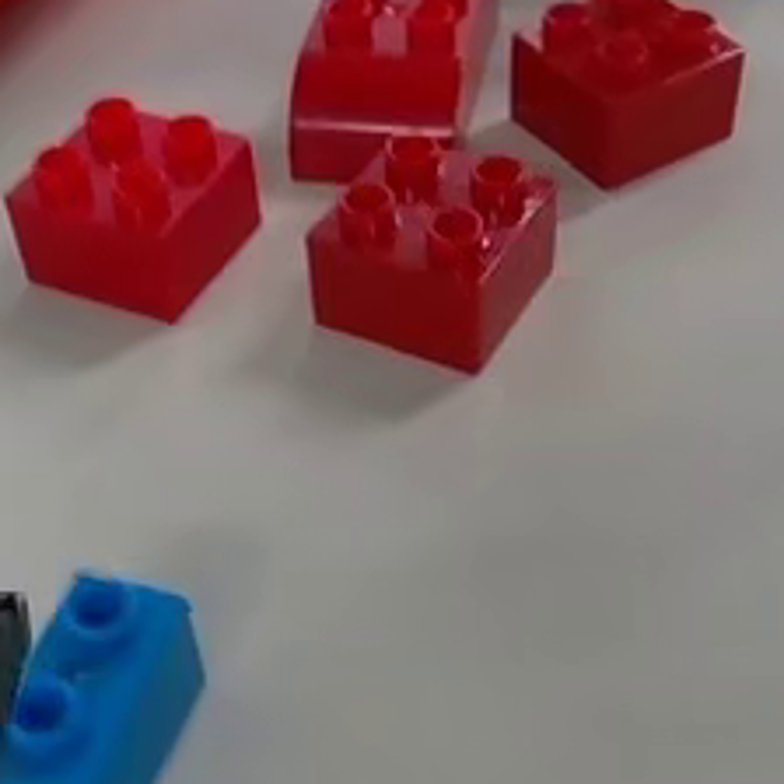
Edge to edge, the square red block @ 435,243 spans 0.039 meters.
